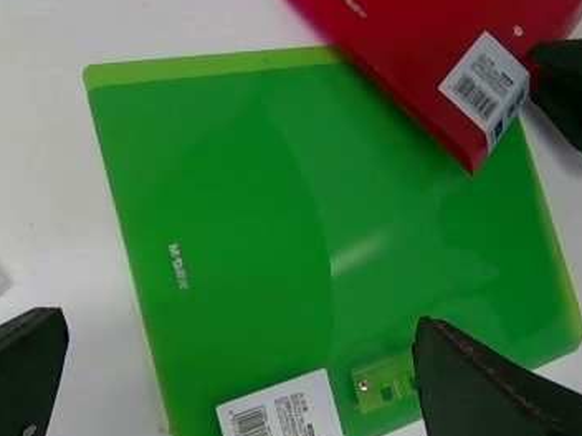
distance camera to point 76,192	33.1 cm
distance camera to the green folder at pixel 311,233	39.2 cm
distance camera to point 538,156	50.4 cm
distance camera to point 40,336	13.4 cm
distance camera to point 356,299	39.7 cm
distance camera to point 353,410	38.0 cm
